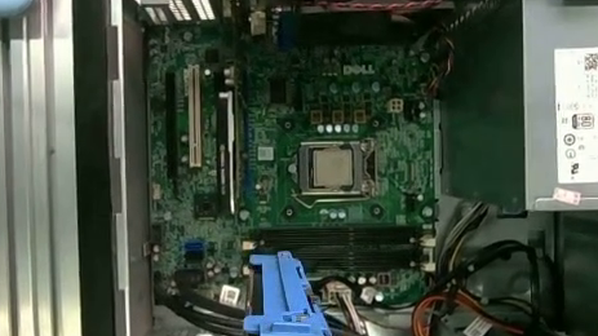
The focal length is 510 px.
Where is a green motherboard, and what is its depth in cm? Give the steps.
Position in the image: (299, 149)
Opposite edges: (150, 154), (434, 173)
Apparent span = √((434 - 150)² + (173 - 154)²) = 285 px
Physical span ≈ 24.4 cm
Depth = focal length × physical span / apparent span = 510 × 24.4 / 285 = 43.7 cm
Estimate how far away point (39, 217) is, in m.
0.466
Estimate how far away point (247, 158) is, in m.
0.417
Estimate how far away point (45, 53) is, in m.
0.462
